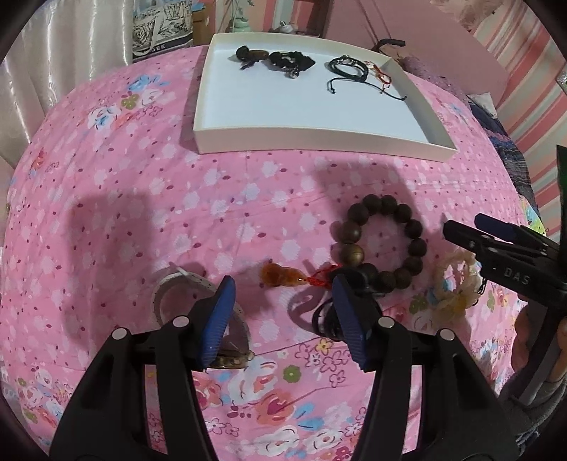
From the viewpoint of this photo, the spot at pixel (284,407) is 5.0 inches away.
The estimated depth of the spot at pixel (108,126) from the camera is 6.8 inches.
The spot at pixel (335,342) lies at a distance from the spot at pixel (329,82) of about 12.6 inches.
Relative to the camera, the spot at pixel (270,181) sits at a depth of 7.6 inches.
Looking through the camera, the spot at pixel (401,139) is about 7.8 inches away.
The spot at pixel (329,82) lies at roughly 10.3 inches from the camera.
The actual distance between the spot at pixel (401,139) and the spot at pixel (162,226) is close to 9.8 inches.
